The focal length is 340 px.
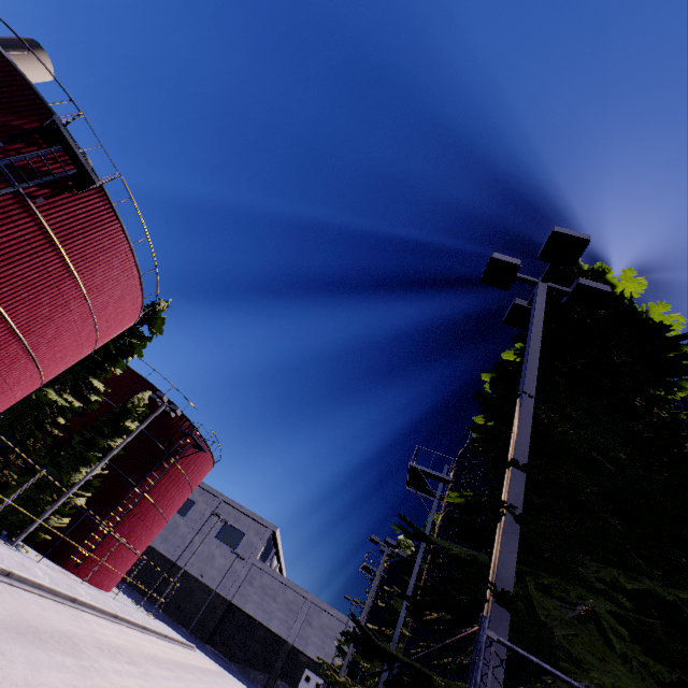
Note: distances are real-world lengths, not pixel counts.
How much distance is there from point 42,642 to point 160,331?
2147 cm

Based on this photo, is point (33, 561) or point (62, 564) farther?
point (62, 564)

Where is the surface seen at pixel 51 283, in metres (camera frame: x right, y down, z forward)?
(-12.88, -2.67, 15.12)

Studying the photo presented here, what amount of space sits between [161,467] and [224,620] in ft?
118

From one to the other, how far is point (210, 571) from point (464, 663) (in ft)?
189

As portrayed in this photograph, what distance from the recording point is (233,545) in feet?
172

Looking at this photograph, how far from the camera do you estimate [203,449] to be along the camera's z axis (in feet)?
98.3

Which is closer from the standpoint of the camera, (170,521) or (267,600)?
(267,600)

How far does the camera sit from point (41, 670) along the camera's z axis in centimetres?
770

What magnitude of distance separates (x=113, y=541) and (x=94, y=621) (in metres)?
11.9

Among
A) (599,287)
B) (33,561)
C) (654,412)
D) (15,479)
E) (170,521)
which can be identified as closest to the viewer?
(654,412)

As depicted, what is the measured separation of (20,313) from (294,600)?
50685mm

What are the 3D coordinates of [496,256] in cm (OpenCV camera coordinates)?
(335, -193, 757)

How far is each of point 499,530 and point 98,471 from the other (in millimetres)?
26568

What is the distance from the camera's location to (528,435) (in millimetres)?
4656

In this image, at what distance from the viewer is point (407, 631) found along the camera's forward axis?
245 inches

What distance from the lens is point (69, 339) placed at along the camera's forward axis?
17.4 metres

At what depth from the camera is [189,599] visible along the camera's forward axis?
4738 centimetres

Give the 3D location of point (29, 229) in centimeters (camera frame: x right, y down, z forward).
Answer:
(-1273, -463, 1392)

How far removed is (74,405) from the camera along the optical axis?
71.3ft

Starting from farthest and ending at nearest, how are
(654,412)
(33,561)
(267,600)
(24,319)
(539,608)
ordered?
(267,600) → (33,561) → (24,319) → (654,412) → (539,608)

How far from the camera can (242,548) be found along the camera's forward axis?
171 ft

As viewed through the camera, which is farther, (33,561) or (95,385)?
(95,385)
